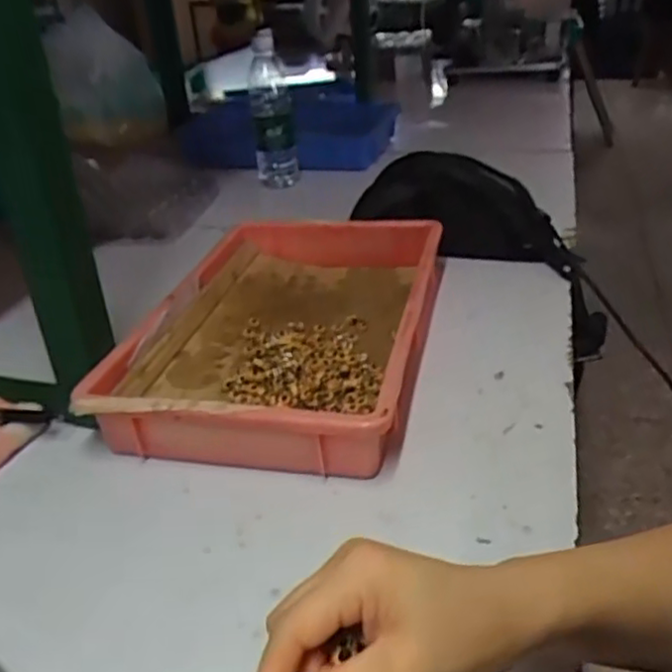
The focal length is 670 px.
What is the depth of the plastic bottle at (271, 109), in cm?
103.4
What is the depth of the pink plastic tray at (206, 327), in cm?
62.9
